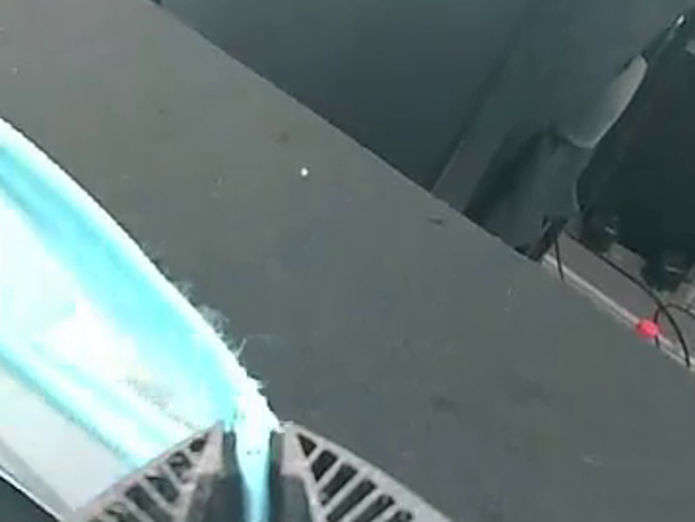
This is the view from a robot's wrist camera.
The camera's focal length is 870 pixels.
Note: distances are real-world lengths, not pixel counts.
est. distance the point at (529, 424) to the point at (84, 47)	328 mm
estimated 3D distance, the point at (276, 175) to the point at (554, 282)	166 mm
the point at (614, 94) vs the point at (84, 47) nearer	the point at (84, 47)
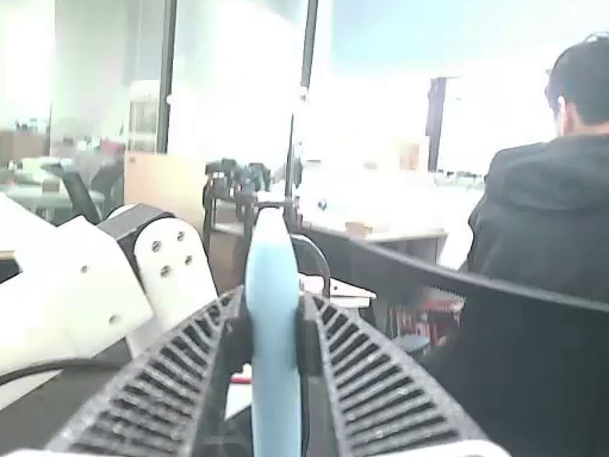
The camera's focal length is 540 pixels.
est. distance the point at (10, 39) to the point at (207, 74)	863 mm
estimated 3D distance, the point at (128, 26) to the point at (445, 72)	1508 mm
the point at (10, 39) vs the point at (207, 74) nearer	the point at (10, 39)
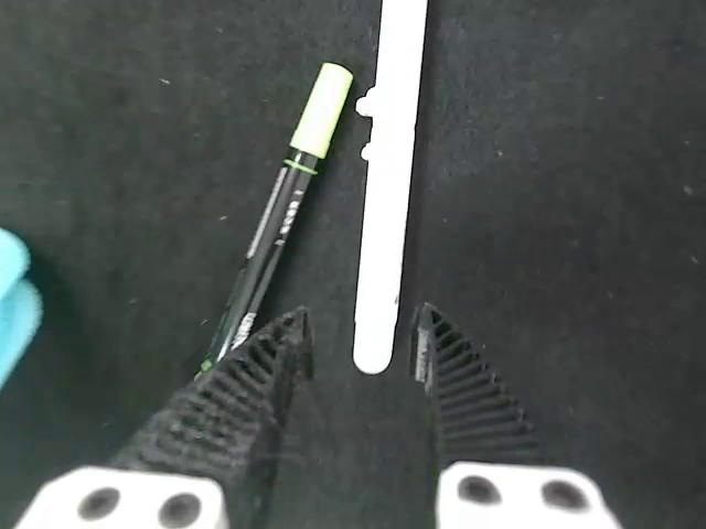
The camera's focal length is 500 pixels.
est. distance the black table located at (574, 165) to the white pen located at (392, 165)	56 mm
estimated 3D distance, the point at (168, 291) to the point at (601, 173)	141 mm
